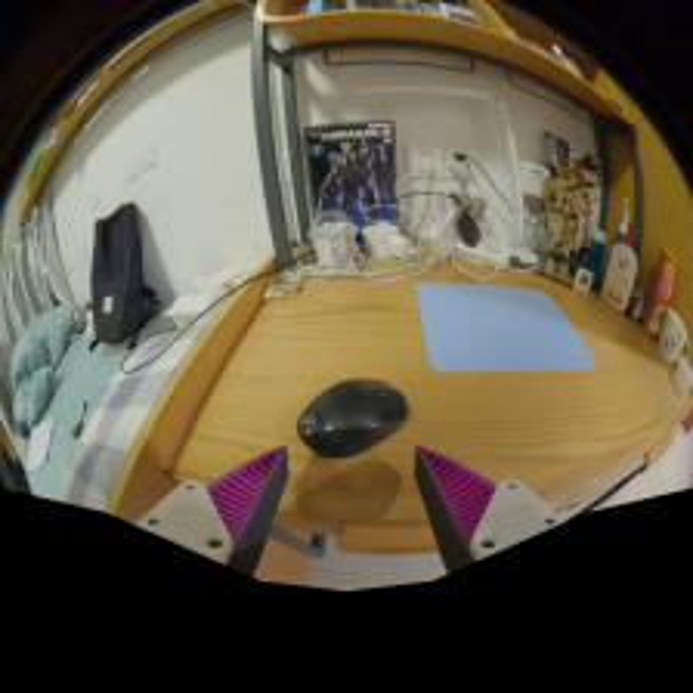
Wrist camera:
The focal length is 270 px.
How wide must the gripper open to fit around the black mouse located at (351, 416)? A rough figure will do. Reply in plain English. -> The width across the black mouse located at (351, 416) works out to 63 mm.
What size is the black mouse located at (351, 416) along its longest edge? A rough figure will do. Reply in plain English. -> Tip to tip, the black mouse located at (351, 416) measures about 92 mm.
